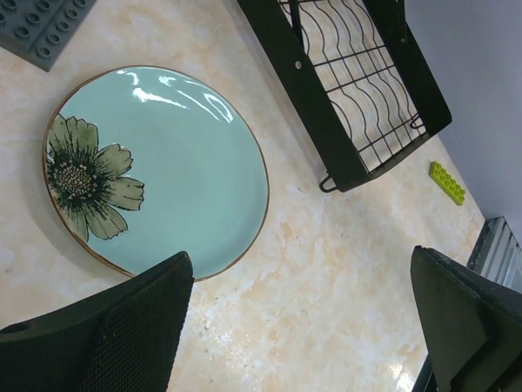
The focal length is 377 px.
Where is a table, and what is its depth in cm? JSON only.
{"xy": [305, 349], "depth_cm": 40.2}
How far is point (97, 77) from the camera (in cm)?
31.0
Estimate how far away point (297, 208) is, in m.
0.445
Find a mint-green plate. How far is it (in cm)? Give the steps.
Location: (184, 174)
Edges: (42, 165), (267, 179)
Size in the image = √((267 − 42)² + (179 − 165)²) = 225 px
True size ≈ 19.6 cm
Depth = focal length × true size ÷ size in the image = 377 × 19.6 ÷ 225 = 32.8 cm
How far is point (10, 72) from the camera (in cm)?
28.9
